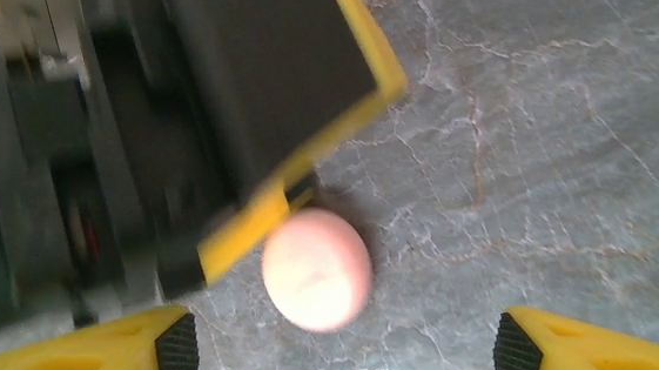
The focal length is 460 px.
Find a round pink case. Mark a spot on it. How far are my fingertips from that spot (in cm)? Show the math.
Where the fingertips would meet: at (346, 327), depth ≈ 9.3 cm
Round pink case: at (316, 268), depth ≈ 18.2 cm
Forward = object depth − fingertip depth = 18.2 − 9.3 = 8.9 cm
Right of the fingertips ≈ -1.1 cm
Down from the fingertips ≈ 1.0 cm
Total distance = √(forward² + right² + down²) = √(8.9² + (-1.1)² + 1.0²) = 9.0 cm
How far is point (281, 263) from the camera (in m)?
0.191
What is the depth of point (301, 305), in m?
0.188
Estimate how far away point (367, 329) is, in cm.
19.6
